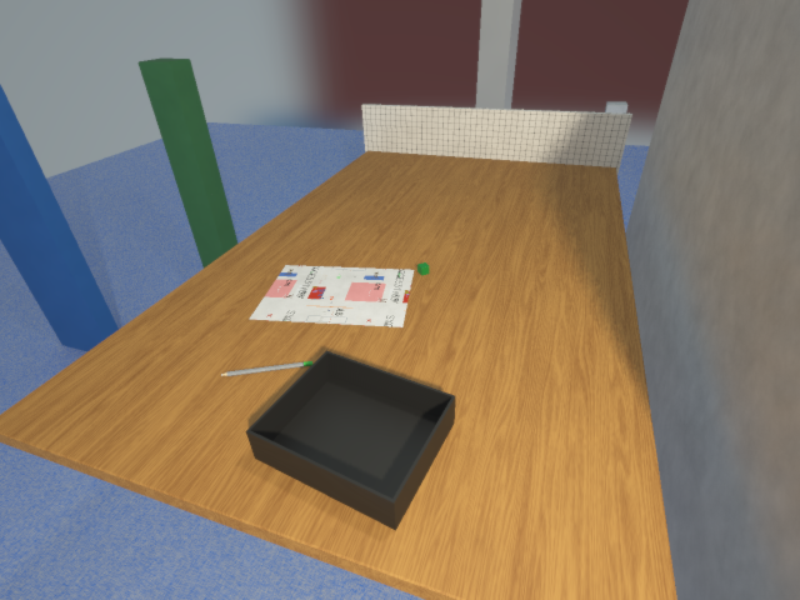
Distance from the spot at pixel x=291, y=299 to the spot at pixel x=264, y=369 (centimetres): 21.4
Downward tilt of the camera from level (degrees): 34
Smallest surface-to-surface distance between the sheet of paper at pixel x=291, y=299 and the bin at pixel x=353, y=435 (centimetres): 13.9
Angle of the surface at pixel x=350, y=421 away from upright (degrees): 90
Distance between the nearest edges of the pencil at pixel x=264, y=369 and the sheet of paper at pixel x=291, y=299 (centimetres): 11.1
